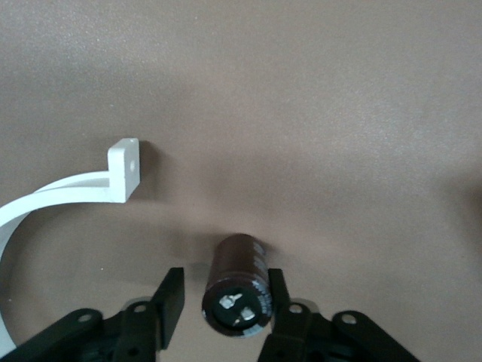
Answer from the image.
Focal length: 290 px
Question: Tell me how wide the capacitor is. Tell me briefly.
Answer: A gripper closing on the capacitor needs an opening of about 2.6 cm.

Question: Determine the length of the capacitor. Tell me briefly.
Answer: The true length of the capacitor, not its pixel size, is 4.9 cm.

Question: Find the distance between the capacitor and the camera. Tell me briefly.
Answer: The camera is separated from the capacitor by 11.7 cm.

